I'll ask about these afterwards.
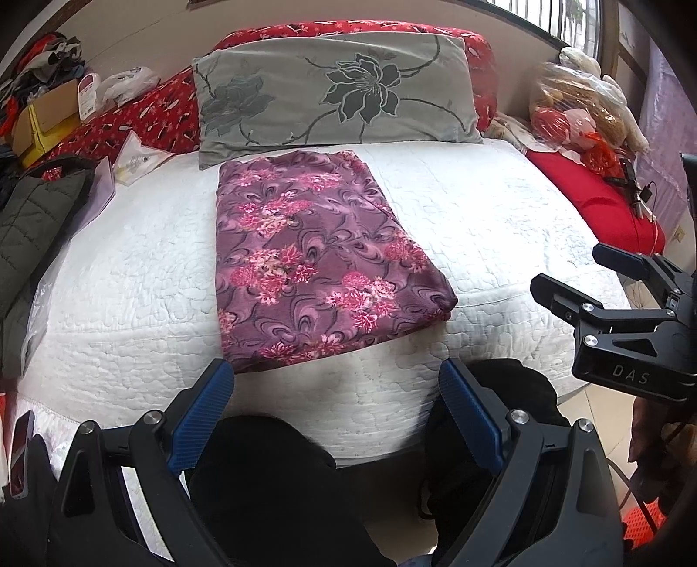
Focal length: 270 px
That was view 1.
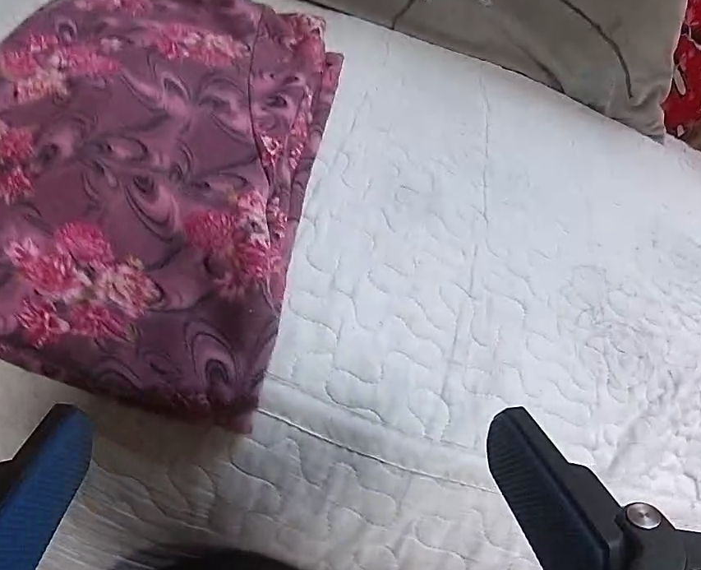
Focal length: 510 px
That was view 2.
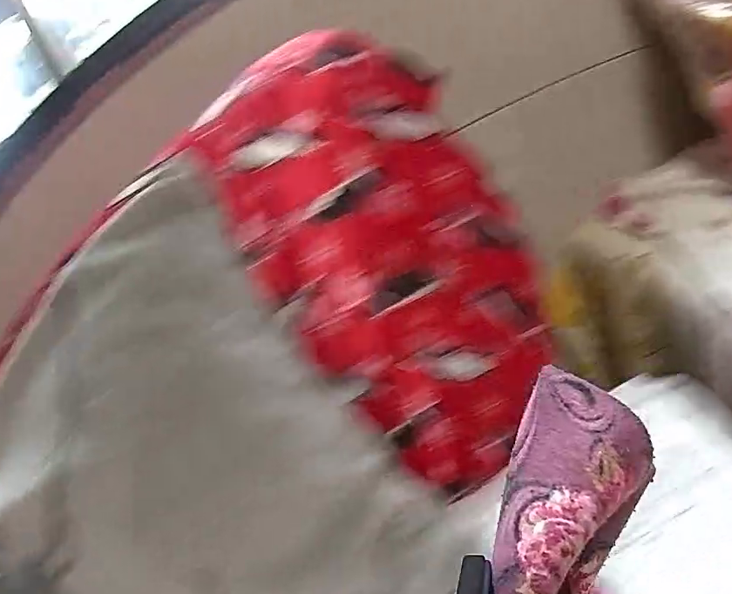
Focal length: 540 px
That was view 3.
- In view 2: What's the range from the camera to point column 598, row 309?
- The camera's distance to point column 598, row 309 comes out to 9.4 in.
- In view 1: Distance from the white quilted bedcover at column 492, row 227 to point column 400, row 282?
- The real-world distance between point column 400, row 282 and the white quilted bedcover at column 492, row 227 is approximately 6.4 in.
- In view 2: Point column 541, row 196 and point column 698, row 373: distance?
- Measured point to point, point column 541, row 196 and point column 698, row 373 are 5.6 in apart.
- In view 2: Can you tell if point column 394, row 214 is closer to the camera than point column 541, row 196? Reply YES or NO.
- YES
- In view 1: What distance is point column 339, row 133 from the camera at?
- The scene depth at point column 339, row 133 is 14.8 in.
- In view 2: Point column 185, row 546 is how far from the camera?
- The photo places point column 185, row 546 at a depth of 5.9 in.
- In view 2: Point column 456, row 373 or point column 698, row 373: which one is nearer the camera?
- Out of point column 456, row 373 and point column 698, row 373, closest to the camera is point column 456, row 373.
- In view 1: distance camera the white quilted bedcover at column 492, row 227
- The white quilted bedcover at column 492, row 227 has a depth from the camera of 10.7 in.
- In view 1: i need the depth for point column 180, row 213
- The range from the camera to point column 180, row 213 is 10.9 in.
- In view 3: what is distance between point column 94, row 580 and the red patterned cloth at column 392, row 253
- Straight-line distance, point column 94, row 580 to the red patterned cloth at column 392, row 253: 10.7 in.
